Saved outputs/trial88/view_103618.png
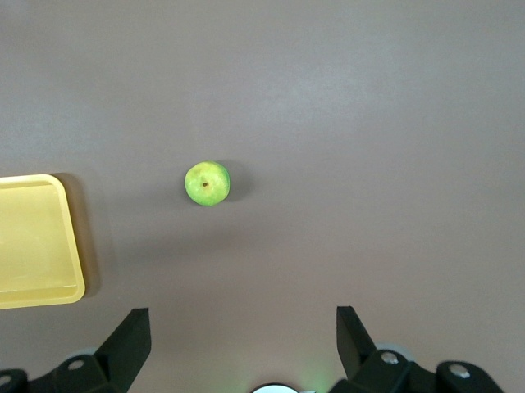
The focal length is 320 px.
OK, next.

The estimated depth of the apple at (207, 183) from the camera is 0.55 meters.
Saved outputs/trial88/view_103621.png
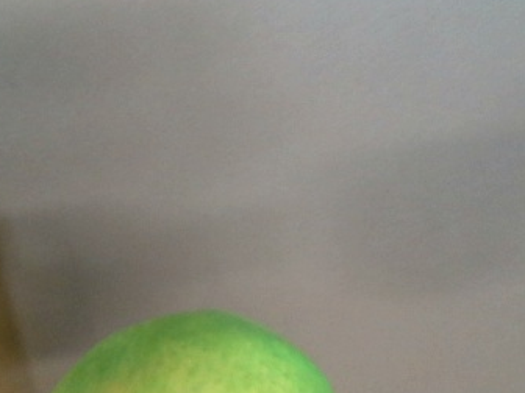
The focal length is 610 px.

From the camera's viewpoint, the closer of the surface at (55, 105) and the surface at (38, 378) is the surface at (55, 105).
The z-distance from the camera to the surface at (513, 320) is 0.35 meters.
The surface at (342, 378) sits 0.35 meters from the camera.
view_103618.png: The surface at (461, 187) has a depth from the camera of 0.62 meters.
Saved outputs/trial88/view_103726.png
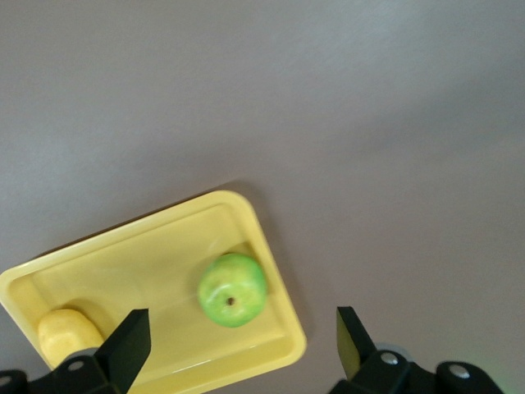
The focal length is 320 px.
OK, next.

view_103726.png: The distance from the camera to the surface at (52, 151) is 0.36 meters.
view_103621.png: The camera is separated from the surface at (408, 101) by 0.29 meters.
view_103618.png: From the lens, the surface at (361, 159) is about 0.61 meters away.
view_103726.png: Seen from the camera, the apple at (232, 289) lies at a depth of 0.35 meters.
